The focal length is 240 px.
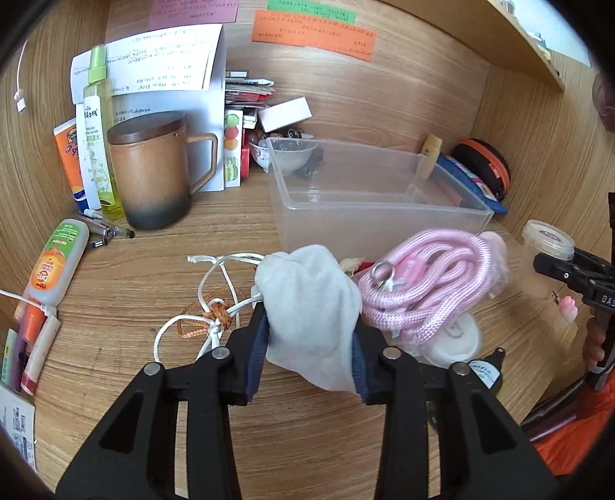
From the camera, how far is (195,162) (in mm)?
247

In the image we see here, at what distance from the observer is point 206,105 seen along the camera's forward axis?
0.22 m

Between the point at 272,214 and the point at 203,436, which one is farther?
the point at 272,214

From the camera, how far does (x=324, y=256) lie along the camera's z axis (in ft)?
0.39

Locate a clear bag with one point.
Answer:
[427, 292]

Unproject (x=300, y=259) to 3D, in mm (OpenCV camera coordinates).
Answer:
(-3, 5, 121)

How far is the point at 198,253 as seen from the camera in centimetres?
21.3

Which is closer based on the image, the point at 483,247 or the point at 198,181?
the point at 483,247

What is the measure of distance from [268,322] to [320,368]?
0.115 ft

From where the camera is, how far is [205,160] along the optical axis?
24.7 centimetres

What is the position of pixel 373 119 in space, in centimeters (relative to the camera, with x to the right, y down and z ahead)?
(12.7, -25.0, 39.7)

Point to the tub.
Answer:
[547,240]

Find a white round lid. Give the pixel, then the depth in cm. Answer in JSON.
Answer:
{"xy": [457, 338], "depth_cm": 14.8}

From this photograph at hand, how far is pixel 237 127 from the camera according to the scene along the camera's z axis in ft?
0.84

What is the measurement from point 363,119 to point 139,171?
38.7cm

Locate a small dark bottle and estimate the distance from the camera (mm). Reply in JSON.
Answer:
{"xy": [484, 373], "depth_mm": 111}

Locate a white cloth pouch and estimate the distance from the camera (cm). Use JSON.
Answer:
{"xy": [307, 292], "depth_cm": 10.6}

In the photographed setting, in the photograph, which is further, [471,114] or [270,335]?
[471,114]

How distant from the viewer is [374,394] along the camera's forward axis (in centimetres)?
6.4

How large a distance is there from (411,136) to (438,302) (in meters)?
0.43

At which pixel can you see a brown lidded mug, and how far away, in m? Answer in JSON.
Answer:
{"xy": [153, 172], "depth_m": 0.182}

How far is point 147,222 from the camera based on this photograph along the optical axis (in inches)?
8.24

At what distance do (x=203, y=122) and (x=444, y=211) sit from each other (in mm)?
282
